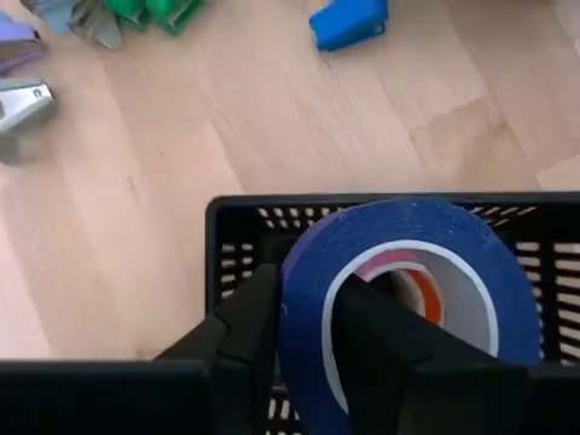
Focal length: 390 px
<question>Which object is farther from the gripper's fingertips in 3D space, the grey staple remover or the pink roll?</question>
<answer>grey staple remover</answer>
<question>Pretend the robot grabs the blue stapler and brings it to the grey staple remover. Does the gripper carry it left or right in the frame?</question>
<answer>left</answer>
<question>From what you can see on screen, is the blue stapler up or down from the grey staple remover?</question>
<answer>up</answer>
<question>Is the pink roll farther from the camera or closer to it than the blue stapler?</question>
<answer>closer</answer>
